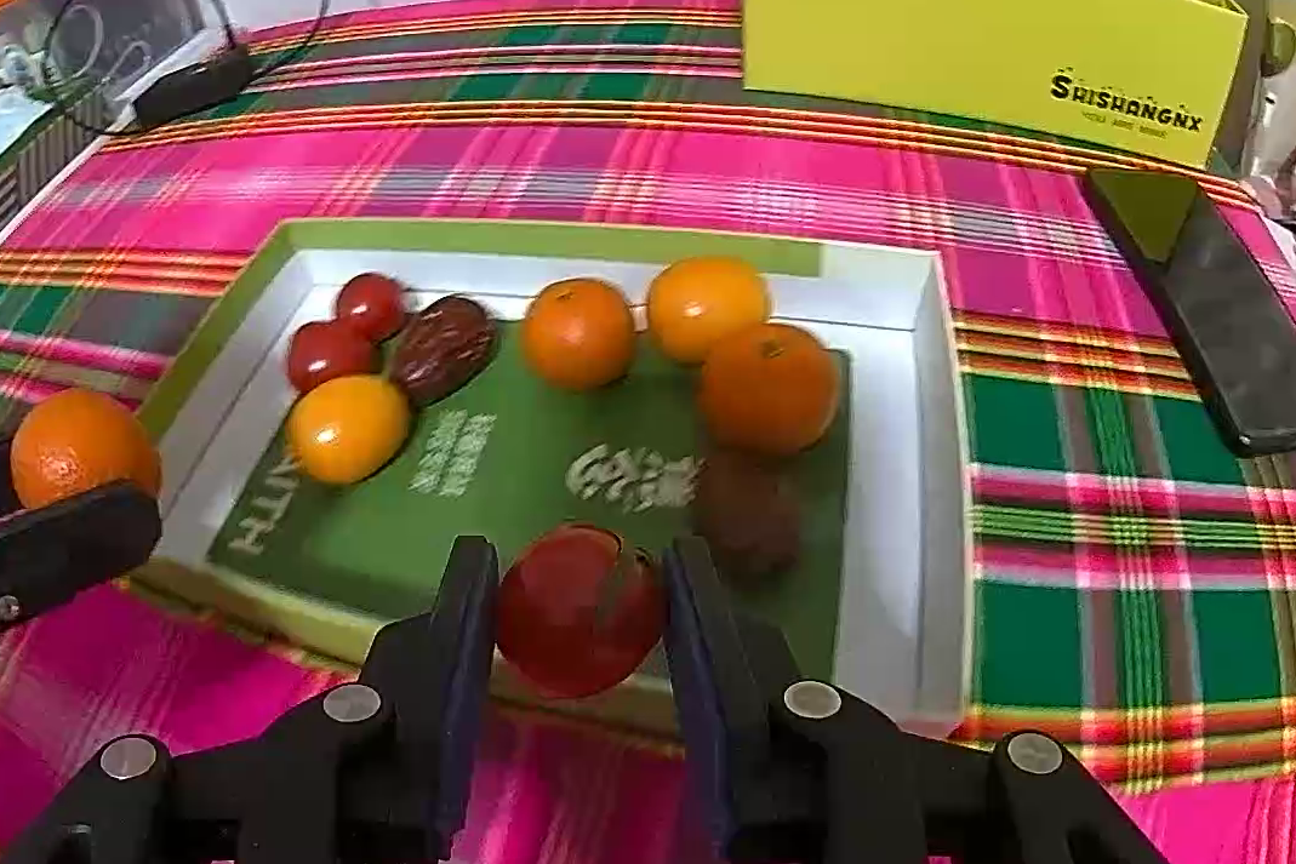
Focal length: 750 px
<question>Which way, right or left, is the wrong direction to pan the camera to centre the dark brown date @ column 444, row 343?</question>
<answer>right</answer>
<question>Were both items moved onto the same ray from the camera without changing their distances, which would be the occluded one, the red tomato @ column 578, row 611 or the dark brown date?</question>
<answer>the dark brown date</answer>
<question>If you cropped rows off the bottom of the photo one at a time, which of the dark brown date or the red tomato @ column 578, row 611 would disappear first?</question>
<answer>the red tomato</answer>
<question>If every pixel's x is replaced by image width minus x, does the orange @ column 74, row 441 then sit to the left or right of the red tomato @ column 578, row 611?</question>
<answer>right</answer>
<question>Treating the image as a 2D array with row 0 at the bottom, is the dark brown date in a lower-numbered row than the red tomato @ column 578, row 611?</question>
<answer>no</answer>
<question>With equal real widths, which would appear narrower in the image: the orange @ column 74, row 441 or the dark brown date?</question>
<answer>the dark brown date</answer>
